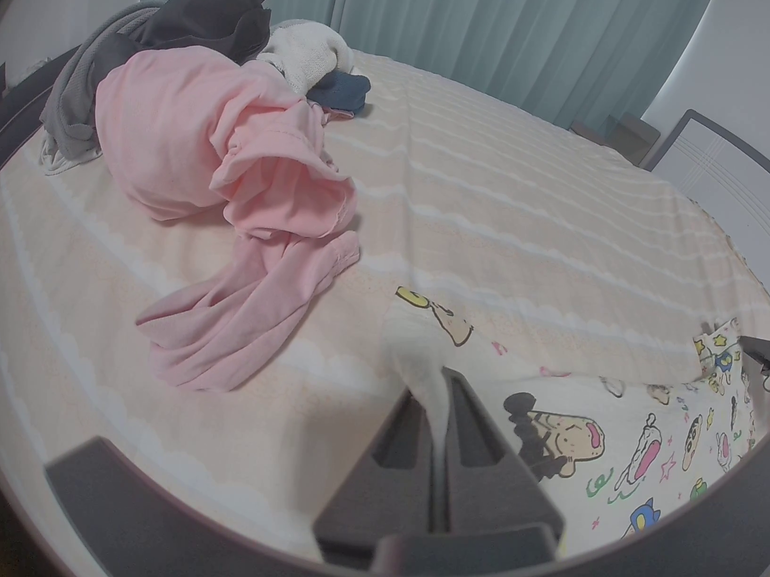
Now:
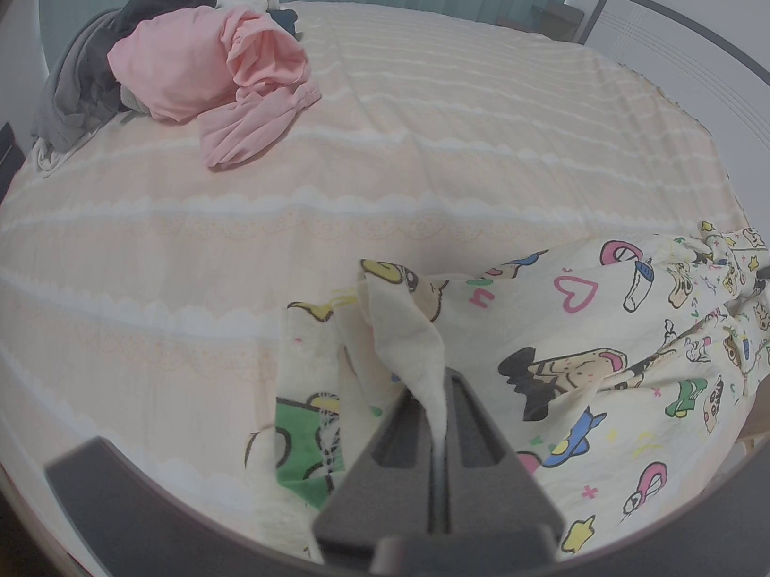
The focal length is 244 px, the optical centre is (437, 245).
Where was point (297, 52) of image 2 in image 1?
[337, 180]
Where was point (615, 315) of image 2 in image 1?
moved
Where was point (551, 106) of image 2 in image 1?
[640, 289]
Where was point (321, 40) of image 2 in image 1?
[392, 125]
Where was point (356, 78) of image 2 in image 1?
[420, 222]
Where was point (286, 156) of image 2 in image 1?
[276, 411]
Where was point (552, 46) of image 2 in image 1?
[630, 174]
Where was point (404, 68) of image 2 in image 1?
[484, 210]
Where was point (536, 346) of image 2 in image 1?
moved
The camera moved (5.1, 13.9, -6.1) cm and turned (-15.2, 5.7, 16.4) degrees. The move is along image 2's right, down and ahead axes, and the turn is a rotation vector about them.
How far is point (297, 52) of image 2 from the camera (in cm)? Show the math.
Same point in image 1: (337, 180)
Lens distortion: too large to triangulate
Estimated depth ≈ 18.1 cm
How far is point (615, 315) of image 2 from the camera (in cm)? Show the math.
Same point in image 1: it moved, so can't triangulate
Estimated depth ≈ 10.3 cm
